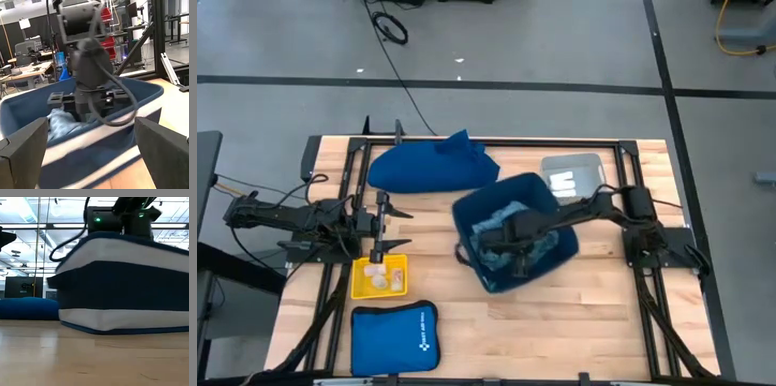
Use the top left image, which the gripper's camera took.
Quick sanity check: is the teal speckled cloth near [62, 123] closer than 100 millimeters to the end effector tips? No
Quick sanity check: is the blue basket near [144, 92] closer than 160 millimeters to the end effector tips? No
